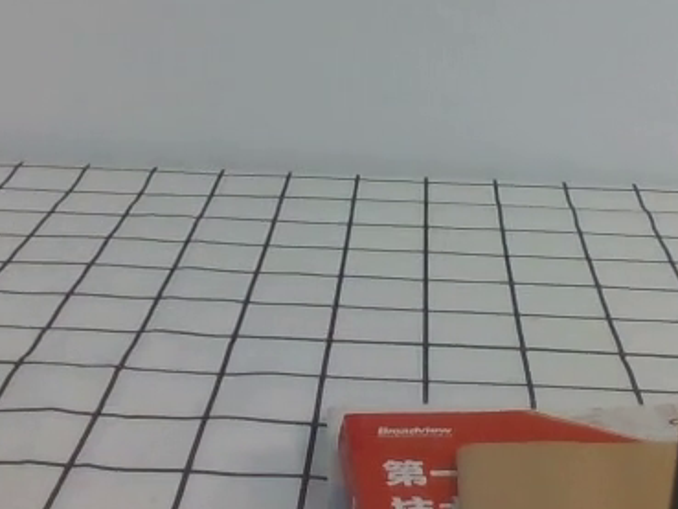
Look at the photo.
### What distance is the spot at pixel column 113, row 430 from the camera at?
Approx. 47.7 cm

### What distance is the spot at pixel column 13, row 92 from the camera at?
Approx. 77.5 cm

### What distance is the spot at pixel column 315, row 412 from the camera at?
Approx. 49.3 cm

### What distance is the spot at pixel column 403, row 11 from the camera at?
Approx. 73.0 cm

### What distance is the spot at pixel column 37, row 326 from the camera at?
Approx. 56.7 cm

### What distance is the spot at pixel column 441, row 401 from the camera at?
Approx. 50.0 cm

